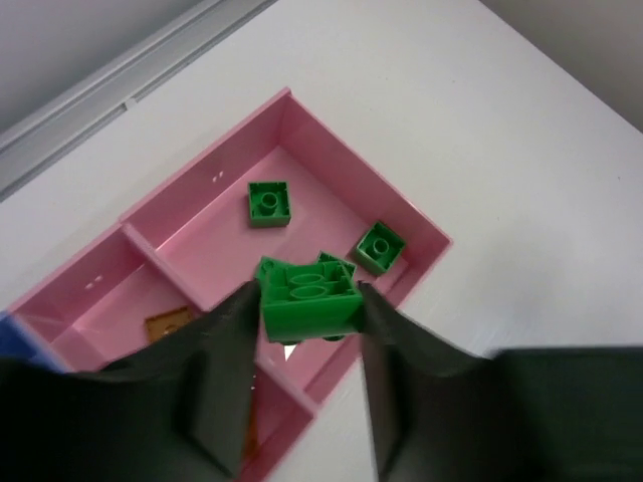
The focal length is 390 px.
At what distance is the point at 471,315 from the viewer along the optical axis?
34.3 centimetres

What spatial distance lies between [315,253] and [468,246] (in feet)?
0.475

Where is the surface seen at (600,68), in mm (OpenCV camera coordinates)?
(347, -218, 491)

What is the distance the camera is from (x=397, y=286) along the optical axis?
1.034 ft

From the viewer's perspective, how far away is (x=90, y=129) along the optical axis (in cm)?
33.1

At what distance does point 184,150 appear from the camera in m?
0.333

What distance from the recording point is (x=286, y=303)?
0.405 ft

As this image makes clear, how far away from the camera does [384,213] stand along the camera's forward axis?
31.2 cm

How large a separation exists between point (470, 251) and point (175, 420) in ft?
1.105

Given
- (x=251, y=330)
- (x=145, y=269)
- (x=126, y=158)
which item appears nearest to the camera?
(x=251, y=330)

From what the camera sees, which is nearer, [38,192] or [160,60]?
[38,192]

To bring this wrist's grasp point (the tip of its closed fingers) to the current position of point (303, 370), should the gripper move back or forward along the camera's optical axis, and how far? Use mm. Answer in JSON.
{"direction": "forward", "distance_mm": 148}

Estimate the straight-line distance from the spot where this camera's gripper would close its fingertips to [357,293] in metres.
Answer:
0.027

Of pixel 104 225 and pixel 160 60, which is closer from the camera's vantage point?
pixel 104 225

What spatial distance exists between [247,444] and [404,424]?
0.243m

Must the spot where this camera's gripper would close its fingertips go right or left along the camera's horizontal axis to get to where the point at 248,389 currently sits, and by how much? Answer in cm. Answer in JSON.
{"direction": "left", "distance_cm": 1.8}

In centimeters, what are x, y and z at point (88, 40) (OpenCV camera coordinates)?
(-20.6, -17.5, 34.0)

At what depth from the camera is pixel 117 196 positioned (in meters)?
0.309

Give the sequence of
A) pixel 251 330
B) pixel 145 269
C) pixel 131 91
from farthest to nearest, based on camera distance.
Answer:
pixel 131 91
pixel 145 269
pixel 251 330

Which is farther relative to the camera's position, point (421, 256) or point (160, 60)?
point (160, 60)

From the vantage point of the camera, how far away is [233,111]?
0.353 meters

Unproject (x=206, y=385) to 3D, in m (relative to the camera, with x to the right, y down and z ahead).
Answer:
(-0.025, 0.030, 0.082)

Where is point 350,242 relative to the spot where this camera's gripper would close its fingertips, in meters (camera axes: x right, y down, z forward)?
(0.028, -0.018, 0.186)

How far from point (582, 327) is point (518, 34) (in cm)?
34.3

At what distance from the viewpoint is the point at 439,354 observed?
0.078 m

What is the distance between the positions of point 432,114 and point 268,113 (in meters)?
0.193

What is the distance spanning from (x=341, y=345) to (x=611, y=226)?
1.043 feet
